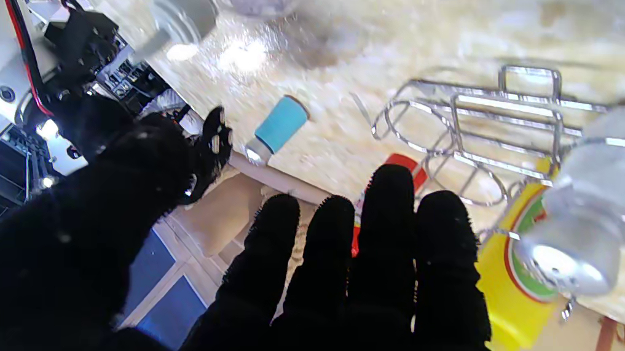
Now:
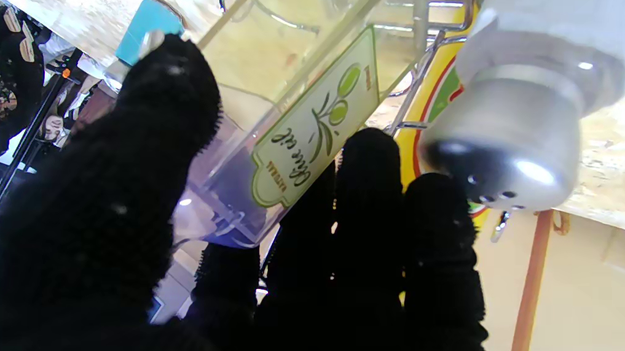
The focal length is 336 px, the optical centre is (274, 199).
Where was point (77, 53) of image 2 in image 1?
[186, 109]
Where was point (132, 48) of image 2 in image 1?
[269, 129]
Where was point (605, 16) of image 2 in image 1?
out of view
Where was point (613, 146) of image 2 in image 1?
out of view
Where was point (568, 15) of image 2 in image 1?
[614, 189]
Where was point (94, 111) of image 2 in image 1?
hidden
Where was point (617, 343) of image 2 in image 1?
out of view
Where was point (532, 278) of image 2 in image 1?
out of view
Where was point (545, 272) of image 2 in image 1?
out of view
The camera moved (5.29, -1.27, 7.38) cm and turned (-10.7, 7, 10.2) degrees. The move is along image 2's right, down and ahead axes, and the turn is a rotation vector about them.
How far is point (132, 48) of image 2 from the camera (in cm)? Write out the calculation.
In image 1: (269, 129)
Lens distortion: small
Without the rotation = (269, 129) rotated by (10.7, -7, -10.2) degrees = (207, 65)
Shift in x = 207 − 132 = 75 px
Pixels from centre = 207 − 274 = -67 px
Depth = (focal length × move right − pixels from centre × move ahead) / shift = (336 × 5.29 − (-67) × 7.38) / 75 = (1777.44 − (-494.46)) / 75 = 2271.9 / 75 = 30.3 cm
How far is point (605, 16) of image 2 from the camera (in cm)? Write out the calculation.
In image 1: out of view, so can't triangulate
Depth ≈ 7.1 cm
